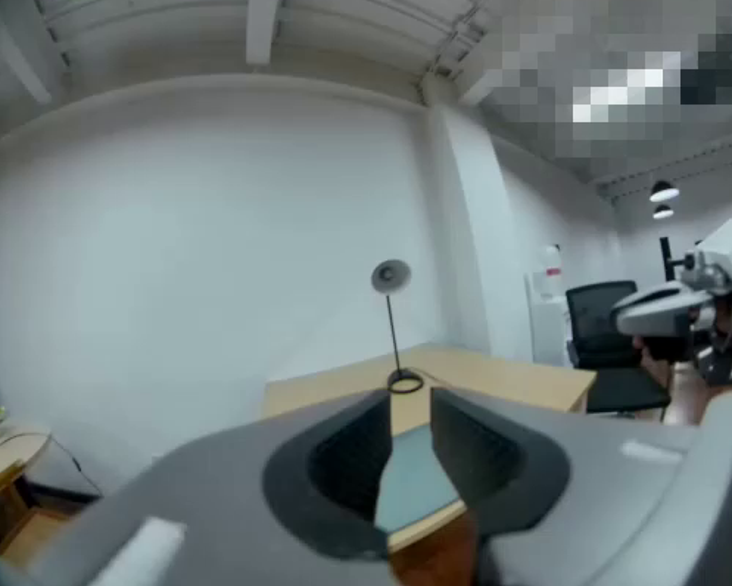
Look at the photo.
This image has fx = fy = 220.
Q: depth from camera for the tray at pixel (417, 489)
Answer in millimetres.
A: It's about 334 mm away.
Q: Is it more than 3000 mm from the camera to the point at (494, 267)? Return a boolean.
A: False
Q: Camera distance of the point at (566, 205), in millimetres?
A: I'd estimate 2166 mm.
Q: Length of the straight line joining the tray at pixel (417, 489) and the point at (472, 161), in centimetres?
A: I'd say 170.5 cm.
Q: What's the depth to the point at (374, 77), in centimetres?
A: Approximately 121.0 cm.
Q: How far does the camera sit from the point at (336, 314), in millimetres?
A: 1123 mm, roughly.
